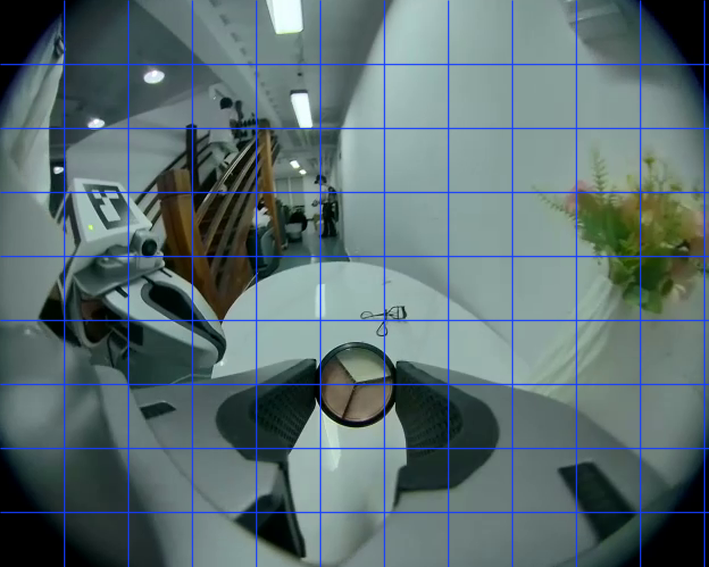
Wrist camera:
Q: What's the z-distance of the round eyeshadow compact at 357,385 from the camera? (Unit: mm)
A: About 93 mm
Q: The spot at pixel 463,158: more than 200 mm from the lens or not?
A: Yes
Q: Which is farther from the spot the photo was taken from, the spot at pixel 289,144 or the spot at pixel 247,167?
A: The spot at pixel 289,144
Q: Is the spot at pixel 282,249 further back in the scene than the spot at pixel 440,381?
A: Yes
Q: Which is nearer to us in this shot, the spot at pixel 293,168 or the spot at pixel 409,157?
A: The spot at pixel 409,157
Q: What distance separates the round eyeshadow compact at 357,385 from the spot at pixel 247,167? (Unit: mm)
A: About 2461 mm
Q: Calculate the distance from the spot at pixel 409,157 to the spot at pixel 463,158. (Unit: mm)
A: About 311 mm
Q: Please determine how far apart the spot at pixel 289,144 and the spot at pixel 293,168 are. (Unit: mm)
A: About 552 mm
